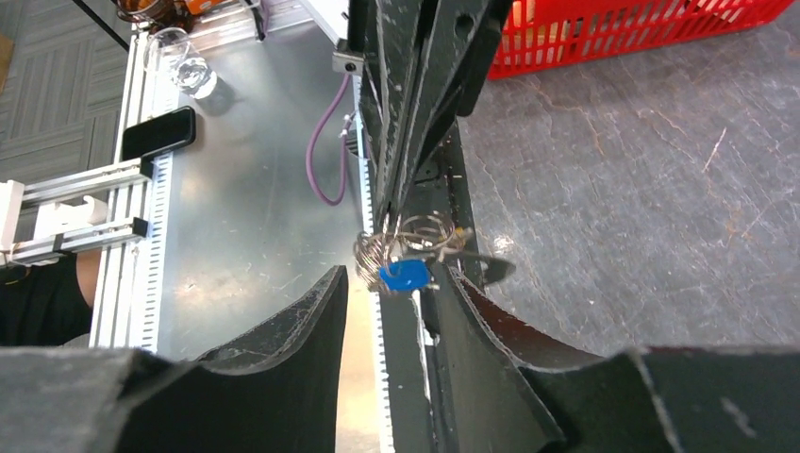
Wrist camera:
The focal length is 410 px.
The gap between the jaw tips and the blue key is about three centimetres.
